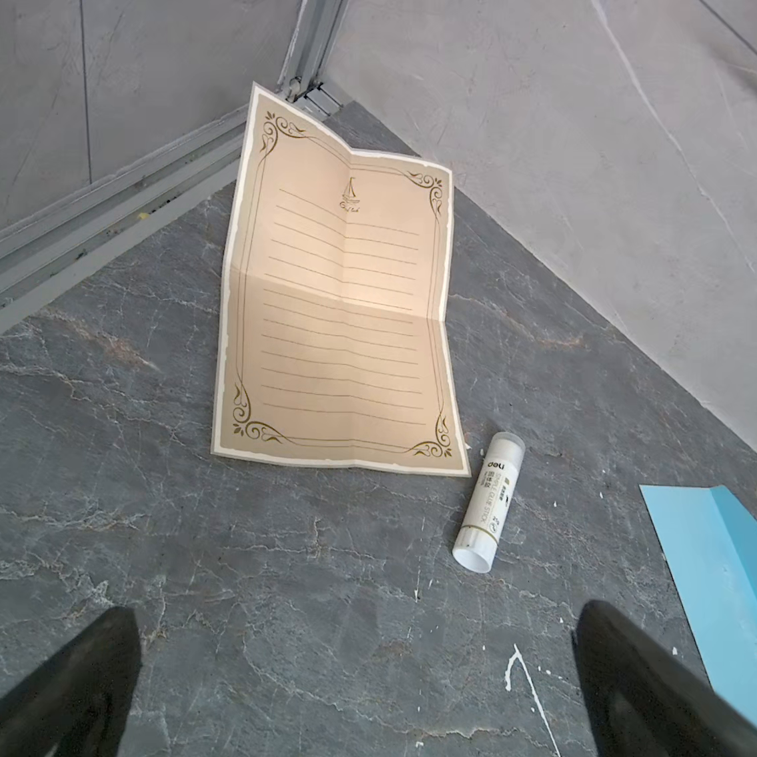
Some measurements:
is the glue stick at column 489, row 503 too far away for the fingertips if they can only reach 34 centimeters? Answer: no
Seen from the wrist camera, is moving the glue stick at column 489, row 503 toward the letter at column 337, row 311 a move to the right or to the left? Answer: left
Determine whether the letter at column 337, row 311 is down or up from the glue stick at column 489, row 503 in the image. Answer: up
